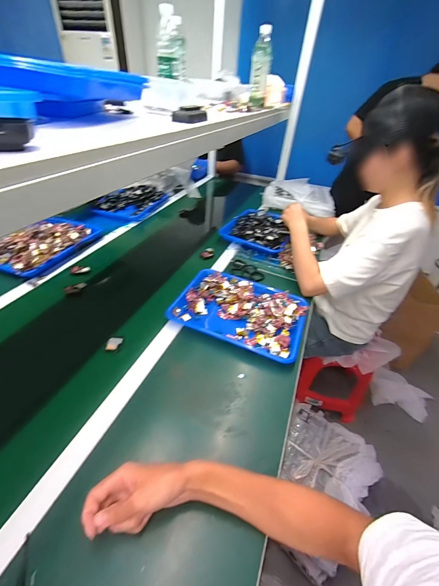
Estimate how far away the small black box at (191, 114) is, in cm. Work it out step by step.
Endpoints: (171, 116), (206, 113)
Actual size ≈ 7.9 cm
Size in the image = √((206 − 171)² + (116 − 113)²) = 35 px
Focal length ≈ 260 px
Distance from the camera = focal length × actual size / size in the image = 260 × 7.9 / 35 = 58.7 cm
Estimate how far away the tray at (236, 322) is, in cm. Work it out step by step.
Endpoints: (182, 291), (301, 337)
Actual size ≈ 34.9 cm
Size in the image = √((301 − 182)² + (337 − 291)²) = 128 px
Distance from the camera = focal length × actual size / size in the image = 260 × 34.9 / 128 = 70.9 cm
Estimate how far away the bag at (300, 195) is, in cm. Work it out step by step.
Endpoints: (262, 195), (334, 207)
Actual size ≈ 37.7 cm
Size in the image = √((334 − 262)² + (207 − 195)²) = 73 px
Distance from the camera = focal length × actual size / size in the image = 260 × 37.7 / 73 = 134.3 cm
